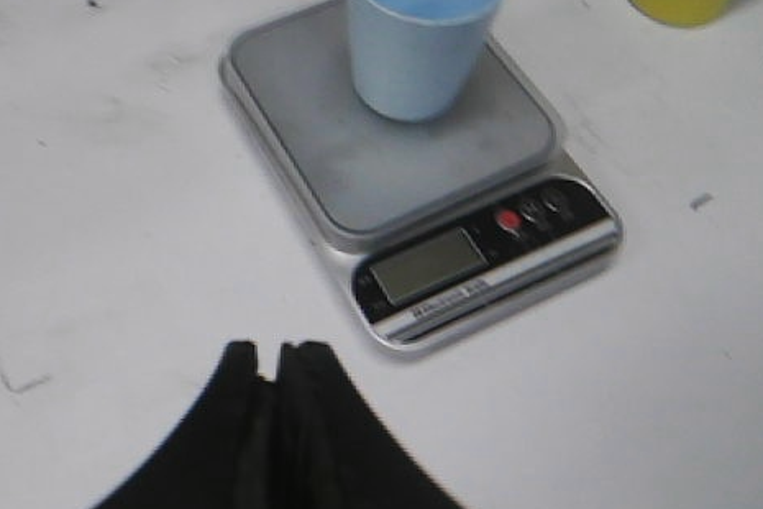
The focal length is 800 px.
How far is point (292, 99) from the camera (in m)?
0.428
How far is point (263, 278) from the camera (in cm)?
41.5
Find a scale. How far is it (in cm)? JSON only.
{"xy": [447, 222], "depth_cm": 40.7}
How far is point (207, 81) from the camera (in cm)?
48.3
